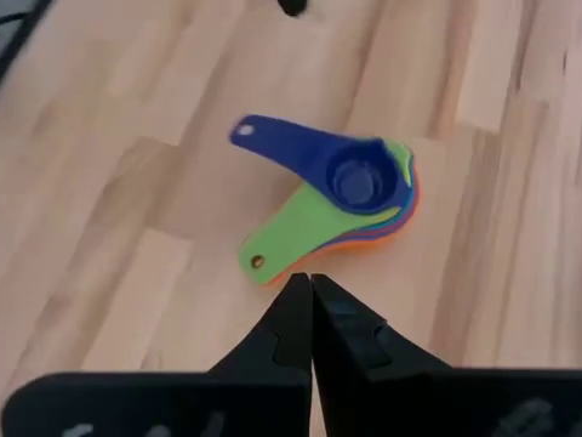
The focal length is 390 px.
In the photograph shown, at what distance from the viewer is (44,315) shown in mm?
302

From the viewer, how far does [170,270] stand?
31.7cm

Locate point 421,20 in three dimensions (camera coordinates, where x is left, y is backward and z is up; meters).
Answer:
(-0.133, -0.410, 0.203)

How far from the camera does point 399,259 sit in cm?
32.6

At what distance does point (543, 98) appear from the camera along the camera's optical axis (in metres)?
0.382

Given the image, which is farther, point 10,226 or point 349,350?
point 10,226

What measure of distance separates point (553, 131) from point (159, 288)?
1.237 ft

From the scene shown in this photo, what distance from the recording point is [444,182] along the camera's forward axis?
35.0 centimetres

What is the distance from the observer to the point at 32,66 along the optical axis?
0.379m

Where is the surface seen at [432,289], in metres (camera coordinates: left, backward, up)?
(-0.113, -0.319, -0.057)

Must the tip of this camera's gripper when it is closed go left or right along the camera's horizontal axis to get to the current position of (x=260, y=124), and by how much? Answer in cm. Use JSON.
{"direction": "left", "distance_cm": 2.9}

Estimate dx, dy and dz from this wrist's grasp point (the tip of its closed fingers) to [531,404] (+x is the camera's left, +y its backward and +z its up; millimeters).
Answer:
(-17, 73, 2)

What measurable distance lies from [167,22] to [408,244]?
0.324 metres

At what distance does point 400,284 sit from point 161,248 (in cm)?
19.7

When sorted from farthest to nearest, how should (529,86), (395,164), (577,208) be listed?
(529,86) → (577,208) → (395,164)

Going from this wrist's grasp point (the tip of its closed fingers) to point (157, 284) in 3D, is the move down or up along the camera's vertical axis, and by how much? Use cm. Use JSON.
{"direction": "down", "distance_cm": 3.4}

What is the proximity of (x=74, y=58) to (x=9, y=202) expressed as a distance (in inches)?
6.17

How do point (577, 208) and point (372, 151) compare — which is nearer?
point (372, 151)

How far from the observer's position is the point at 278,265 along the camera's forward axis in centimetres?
26.0

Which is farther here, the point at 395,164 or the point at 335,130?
the point at 335,130

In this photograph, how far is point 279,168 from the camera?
350 millimetres

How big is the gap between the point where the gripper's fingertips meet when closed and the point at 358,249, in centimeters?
22.4

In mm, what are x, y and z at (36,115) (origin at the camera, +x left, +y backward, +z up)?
(240, -361, 97)

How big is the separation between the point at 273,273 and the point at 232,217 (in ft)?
0.301

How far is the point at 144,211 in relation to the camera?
33.3cm

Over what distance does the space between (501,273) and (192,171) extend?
27.3cm

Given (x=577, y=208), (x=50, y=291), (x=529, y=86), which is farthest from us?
(x=529, y=86)
